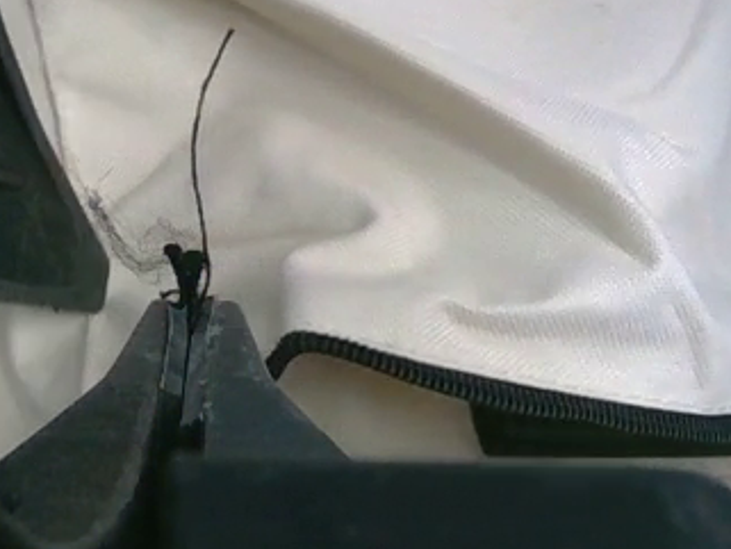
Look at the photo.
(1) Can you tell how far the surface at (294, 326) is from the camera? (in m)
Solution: about 0.207 m
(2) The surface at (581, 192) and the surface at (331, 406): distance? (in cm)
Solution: about 8.0 cm
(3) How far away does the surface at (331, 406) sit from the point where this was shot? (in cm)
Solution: about 21.9 cm
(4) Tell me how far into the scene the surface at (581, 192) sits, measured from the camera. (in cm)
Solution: about 24.3 cm
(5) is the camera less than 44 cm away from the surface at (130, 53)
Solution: yep
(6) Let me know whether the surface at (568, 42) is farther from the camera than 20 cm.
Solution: yep
